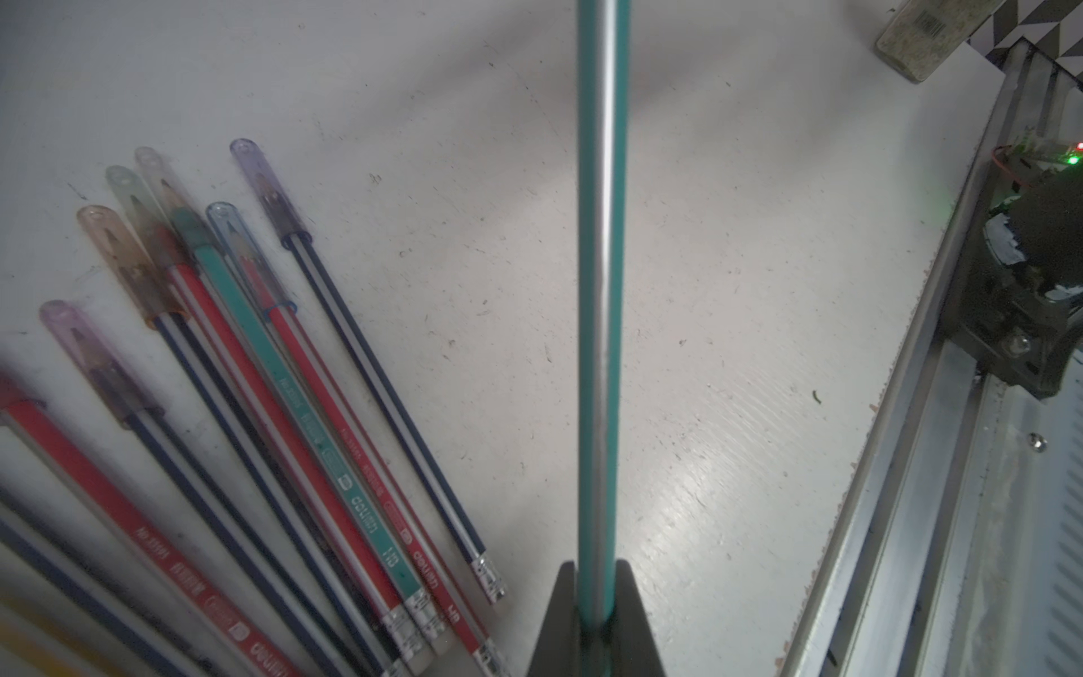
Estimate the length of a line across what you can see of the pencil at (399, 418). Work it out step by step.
True size ≈ 20.3 cm
Opposite edges: (238, 139), (503, 599)
Size in the image = √((503 - 238)² + (599 - 139)²) = 531 px
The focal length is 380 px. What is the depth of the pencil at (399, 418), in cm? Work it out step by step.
Depth = focal length · true size / size in the image = 380 · 20.3 / 531 = 14.5 cm
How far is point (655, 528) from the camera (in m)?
0.15
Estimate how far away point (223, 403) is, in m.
0.13
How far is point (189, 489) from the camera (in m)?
0.12
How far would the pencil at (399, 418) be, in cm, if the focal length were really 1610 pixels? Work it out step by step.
Depth = focal length · true size / size in the image = 1610 · 20.3 / 531 = 61.5 cm
